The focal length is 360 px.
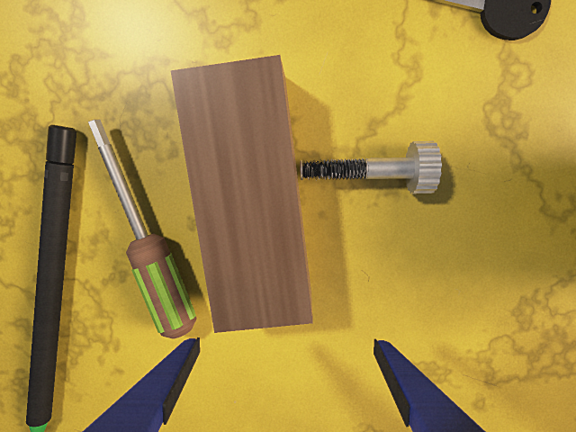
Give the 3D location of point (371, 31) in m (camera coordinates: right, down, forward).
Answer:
(0.031, -0.069, 0.136)

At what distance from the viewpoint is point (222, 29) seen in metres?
0.139

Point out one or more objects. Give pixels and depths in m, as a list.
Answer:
- bolt [411, 167]: 0.131 m
- pen [50, 274]: 0.148 m
- screwdriver [149, 256]: 0.138 m
- block [245, 193]: 0.117 m

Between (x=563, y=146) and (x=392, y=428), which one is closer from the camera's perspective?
(x=563, y=146)

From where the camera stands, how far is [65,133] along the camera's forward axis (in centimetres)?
13.9

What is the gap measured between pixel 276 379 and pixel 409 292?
69 millimetres

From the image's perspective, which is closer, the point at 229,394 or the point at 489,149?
the point at 489,149

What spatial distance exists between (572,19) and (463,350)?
0.134 meters

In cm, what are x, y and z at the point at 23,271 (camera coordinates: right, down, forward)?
(-11.5, 2.4, 15.8)

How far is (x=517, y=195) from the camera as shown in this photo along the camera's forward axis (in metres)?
0.144

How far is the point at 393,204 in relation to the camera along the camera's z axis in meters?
0.146

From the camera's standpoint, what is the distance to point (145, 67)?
14.2 cm

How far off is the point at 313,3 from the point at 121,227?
11.7 cm

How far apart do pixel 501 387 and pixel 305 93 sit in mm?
150

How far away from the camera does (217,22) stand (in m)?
0.138

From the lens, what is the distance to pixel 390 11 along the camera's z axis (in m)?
0.135

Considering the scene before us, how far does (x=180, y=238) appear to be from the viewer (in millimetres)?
152

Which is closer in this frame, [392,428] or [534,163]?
[534,163]
